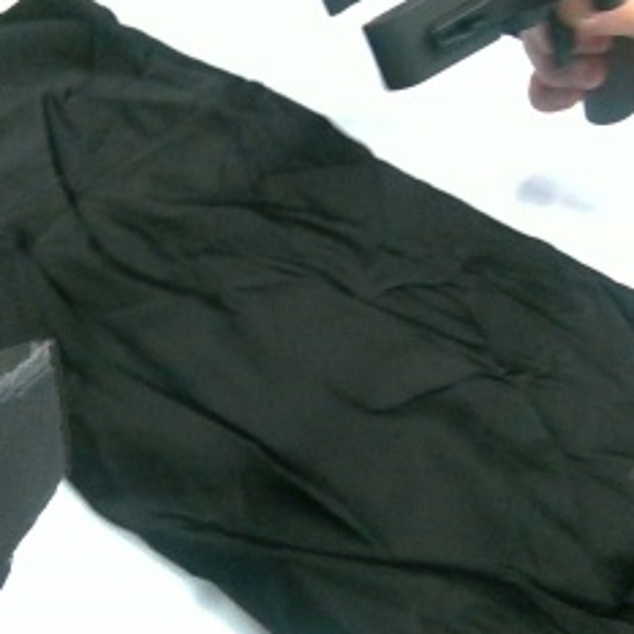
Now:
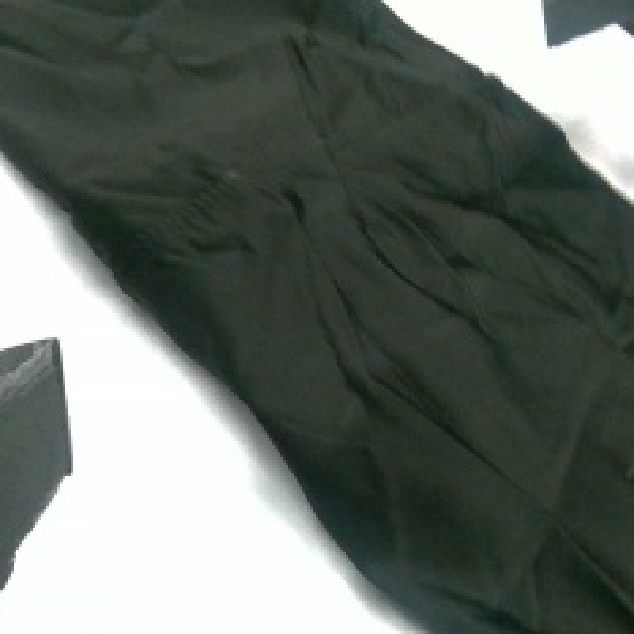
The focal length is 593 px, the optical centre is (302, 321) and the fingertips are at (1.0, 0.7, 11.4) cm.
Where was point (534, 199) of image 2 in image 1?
[296, 182]
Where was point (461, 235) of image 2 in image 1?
[205, 229]
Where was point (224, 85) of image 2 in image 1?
out of view
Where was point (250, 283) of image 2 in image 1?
out of view
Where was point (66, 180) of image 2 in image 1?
out of view
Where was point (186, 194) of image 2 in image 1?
out of view
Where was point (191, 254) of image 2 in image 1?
out of view
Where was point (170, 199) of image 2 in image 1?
out of view
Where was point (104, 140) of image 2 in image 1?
out of view
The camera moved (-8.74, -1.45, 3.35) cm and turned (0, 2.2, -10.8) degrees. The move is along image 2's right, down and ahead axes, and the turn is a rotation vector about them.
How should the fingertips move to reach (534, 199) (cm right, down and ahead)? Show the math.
In image 1: (296, 182)
Lens distortion: small
With the camera's turn undone = (296, 182) rotated by (0, -2.2, 10.8) degrees = (300, 181)
Shift in x = 300 - 534 = -234 px
Pixels from centre = 300 - 302 = -2 px
Depth = (focal length * move right - pixels from centre * move ahead) / shift = (593 * (-8.74) - (-2) * 3.35) / (-234) = (-5182.82 - (-6.7)) / (-234) = -5176.12 / (-234) = 22.1 cm
Right of the camera = (x - centre x) * depth / focal length = (534 - 302) * 22.1 / 593 = 8.6 cm
Down from the camera = (y - centre y) * depth / focal length = (199 - 321) * 22.1 / 593 = -4.5 cm
From the fingertips = (right, down, depth) - fingertips = (8.6, -4.5, 22.1) - (1.0, 0.7, 11.4) = (7.6, -5.2, 10.7) cm
Between the fingers? no
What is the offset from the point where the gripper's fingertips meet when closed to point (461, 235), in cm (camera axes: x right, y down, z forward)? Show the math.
In image 1: (205, 229)
Lens distortion: small
With the camera's turn undone = (205, 229) rotated by (0, -2.2, 10.8) degrees = (201, 210)
Shift in x = 201 - 461 = -260 px
Pixels from centre = 201 - 302 = -101 px
Depth = (focal length * move right - pixels from centre * move ahead) / shift = (593 * (-8.74) - (-101) * 3.35) / (-260) = (-5182.82 - (-338.35)) / (-260) = -4844.47 / (-260) = 18.6 cm
Right of the camera = (x - centre x) * depth / focal length = (461 - 302) * 18.6 / 593 = 5.0 cm
Down from the camera = (y - centre y) * depth / focal length = (235 - 321) * 18.6 / 593 = -2.7 cm
From the fingertips = (right, down, depth) - fingertips = (5.0, -2.7, 18.6) - (1.0, 0.7, 11.4) = (4.0, -3.4, 7.2) cm
Between the fingers? no
